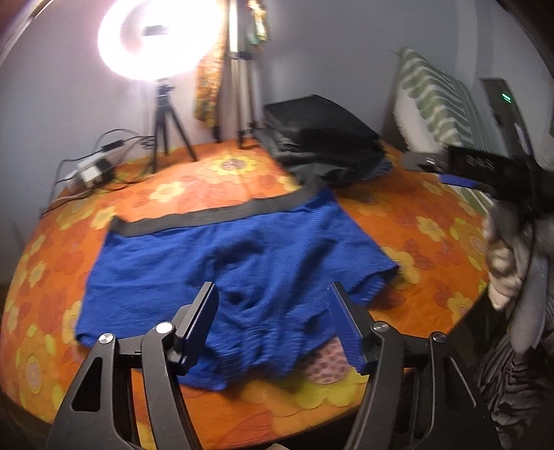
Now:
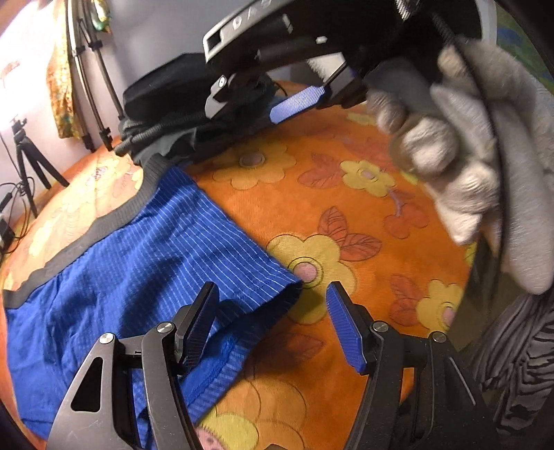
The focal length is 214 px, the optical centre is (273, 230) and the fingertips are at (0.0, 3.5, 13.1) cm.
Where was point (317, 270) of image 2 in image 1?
[402, 267]
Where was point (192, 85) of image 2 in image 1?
[343, 136]
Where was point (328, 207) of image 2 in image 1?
[409, 238]
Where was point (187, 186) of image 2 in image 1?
[333, 202]
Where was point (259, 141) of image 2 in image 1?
[369, 186]
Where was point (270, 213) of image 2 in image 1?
[380, 233]
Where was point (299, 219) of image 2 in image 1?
[394, 241]
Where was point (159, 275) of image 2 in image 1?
[324, 246]
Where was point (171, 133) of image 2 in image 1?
[322, 163]
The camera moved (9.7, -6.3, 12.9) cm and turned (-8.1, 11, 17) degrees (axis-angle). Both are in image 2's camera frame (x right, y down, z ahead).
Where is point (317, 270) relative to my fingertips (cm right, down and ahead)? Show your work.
In image 1: (402, 267)
Lens distortion: significant, but it mostly cancels in the depth
Without the rotation = (402, 267) rotated by (8.1, -11, -17) degrees = (352, 205)
Parallax in y = 205 - 270 = -65 px
Pixels from centre = 205 - 230 = -25 px
Depth = (focal length · move down - pixels from centre · move ahead) / parallax = (214 · (-6.3) - (-25) · 12.9) / (-65) = (-1348.2 - (-322.5)) / (-65) = -1025.7 / (-65) = 15.8 cm
Right of the camera ≈ 3.4 cm
Down from the camera ≈ 3.0 cm
From the fingertips = (right, down, depth) - fingertips = (3.4, 3.0, 15.8) - (0.0, 3.5, 13.1) = (3.4, -0.5, 2.7) cm
Between the fingers? no
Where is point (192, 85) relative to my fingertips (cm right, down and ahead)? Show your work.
In image 1: (343, 136)
Lens distortion: too large to triangulate
Depth ≈ 19.3 cm
Right of the camera ≈ -9.4 cm
Down from the camera ≈ -16.8 cm
From the fingertips = (right, down, depth) - fingertips = (-9.4, -16.8, 19.3) - (0.0, 3.5, 13.1) = (-9.4, -20.3, 6.2) cm
Between the fingers? no
